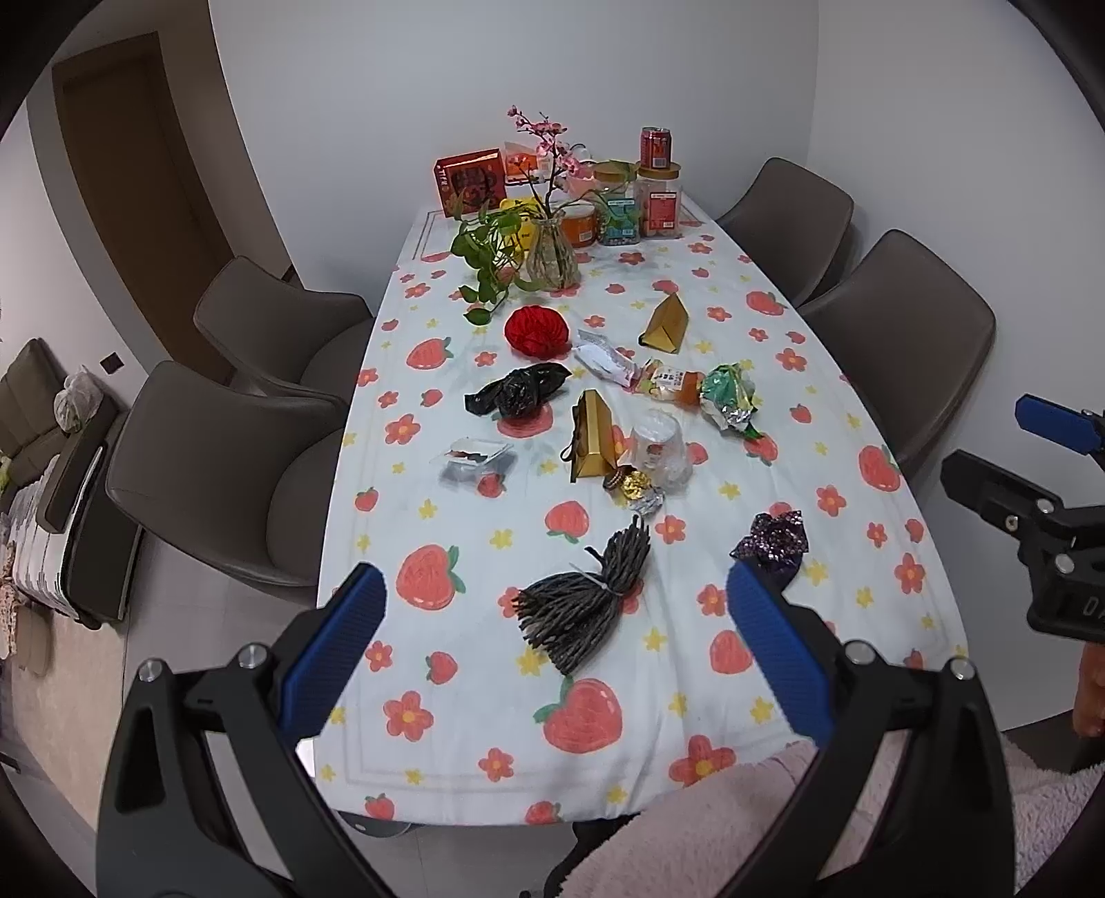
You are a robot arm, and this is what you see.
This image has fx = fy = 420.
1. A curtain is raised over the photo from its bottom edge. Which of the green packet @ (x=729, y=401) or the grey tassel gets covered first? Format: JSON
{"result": "the grey tassel"}
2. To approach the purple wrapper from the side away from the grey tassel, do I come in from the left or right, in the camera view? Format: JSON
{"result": "right"}
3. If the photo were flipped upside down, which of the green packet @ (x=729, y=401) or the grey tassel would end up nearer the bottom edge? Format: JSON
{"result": "the green packet"}
